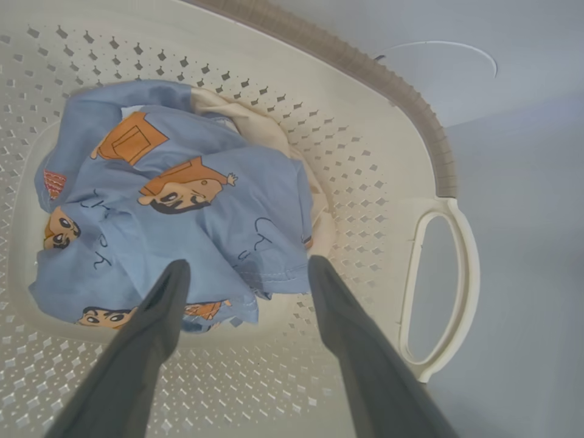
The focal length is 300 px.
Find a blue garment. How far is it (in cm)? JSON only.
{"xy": [159, 195], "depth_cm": 15.0}
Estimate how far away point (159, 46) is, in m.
0.152
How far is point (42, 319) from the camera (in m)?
0.203
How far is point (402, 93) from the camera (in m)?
0.166
